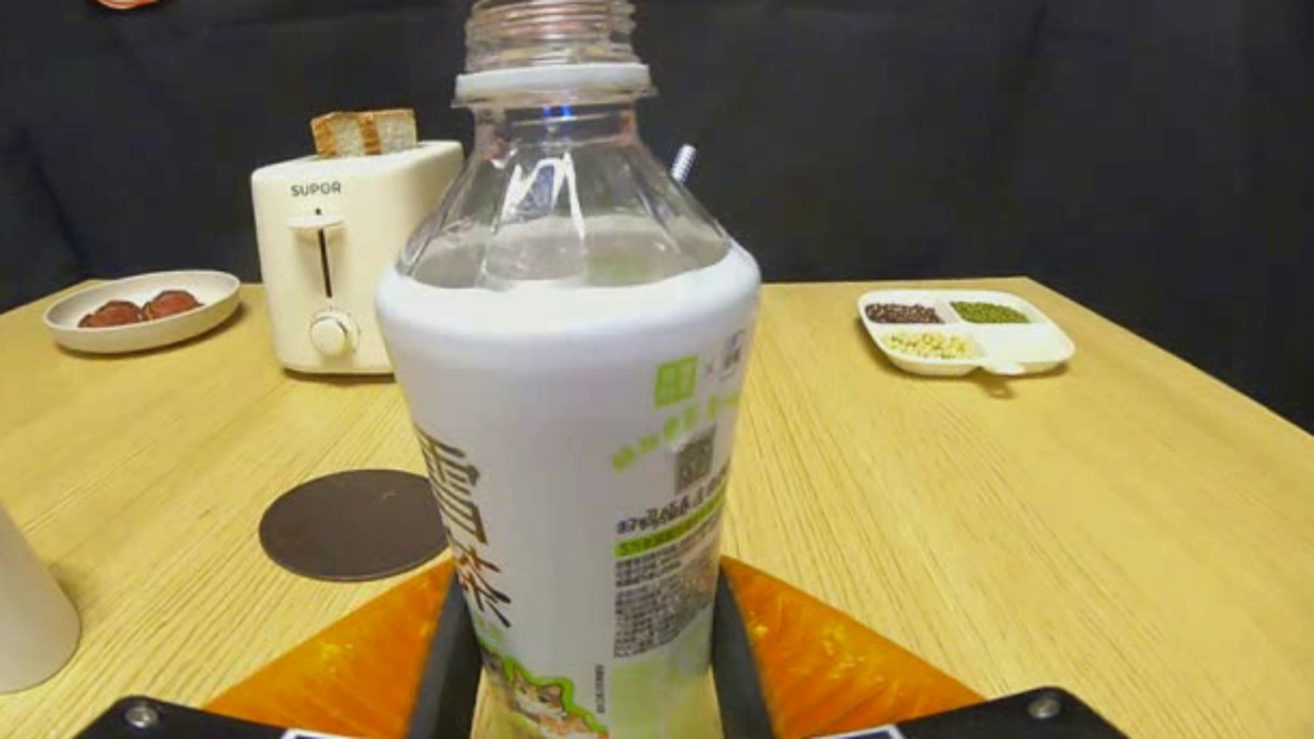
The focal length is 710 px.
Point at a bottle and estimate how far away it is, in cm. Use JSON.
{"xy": [571, 283], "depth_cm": 8.3}
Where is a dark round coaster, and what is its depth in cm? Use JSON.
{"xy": [352, 531], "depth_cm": 24.8}
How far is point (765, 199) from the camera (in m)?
0.57
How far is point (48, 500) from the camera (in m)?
0.24
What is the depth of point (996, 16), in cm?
50.6
